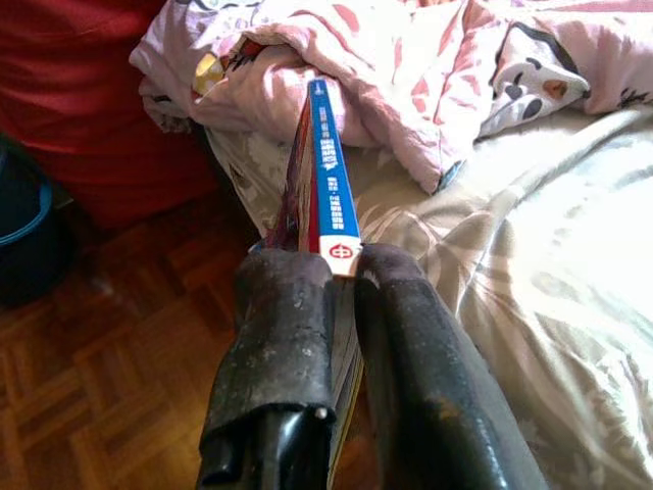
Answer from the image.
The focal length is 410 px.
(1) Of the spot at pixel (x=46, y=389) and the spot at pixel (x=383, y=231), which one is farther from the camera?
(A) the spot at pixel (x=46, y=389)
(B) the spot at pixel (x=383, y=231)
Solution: (A) the spot at pixel (x=46, y=389)
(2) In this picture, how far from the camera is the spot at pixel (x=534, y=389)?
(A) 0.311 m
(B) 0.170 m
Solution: (A) 0.311 m
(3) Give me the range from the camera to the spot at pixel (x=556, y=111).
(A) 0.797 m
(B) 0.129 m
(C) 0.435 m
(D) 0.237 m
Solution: (C) 0.435 m
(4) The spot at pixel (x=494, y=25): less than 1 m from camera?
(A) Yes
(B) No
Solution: (A) Yes
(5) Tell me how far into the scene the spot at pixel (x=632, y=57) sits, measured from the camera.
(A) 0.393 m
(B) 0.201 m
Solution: (A) 0.393 m
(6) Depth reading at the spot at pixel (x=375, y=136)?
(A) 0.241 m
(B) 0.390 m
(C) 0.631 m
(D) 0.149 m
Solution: (B) 0.390 m
